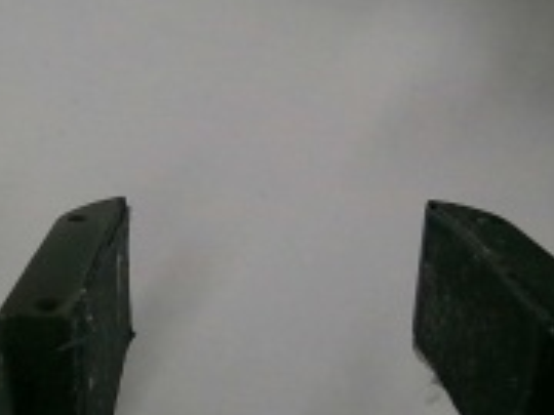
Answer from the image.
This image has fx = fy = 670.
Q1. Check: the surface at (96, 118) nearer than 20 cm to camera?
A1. Yes

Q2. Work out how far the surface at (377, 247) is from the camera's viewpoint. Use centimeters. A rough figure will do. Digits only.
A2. 18

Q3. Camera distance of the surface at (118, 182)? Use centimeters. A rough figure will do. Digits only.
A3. 16

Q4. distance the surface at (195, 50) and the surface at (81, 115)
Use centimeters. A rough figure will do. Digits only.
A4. 4

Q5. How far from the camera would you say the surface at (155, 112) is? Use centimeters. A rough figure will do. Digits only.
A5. 17

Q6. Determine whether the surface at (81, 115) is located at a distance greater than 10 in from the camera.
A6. No

